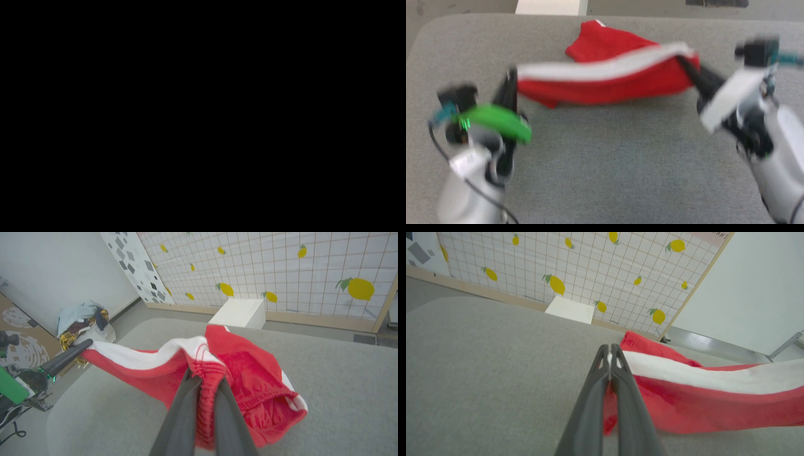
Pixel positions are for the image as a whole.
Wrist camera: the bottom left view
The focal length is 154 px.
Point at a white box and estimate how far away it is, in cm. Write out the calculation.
Location: (239, 313)
Edge pixels: (219, 309), (265, 313)
Size in the image = √((265 - 219)² + (313 - 309)²) = 46 px
Real size ≈ 25.1 cm
Depth = focal length × real size / size in the image = 154 × 25.1 / 46 = 84.0 cm
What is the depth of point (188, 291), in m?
1.110
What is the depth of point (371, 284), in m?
0.506
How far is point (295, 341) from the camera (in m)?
0.305
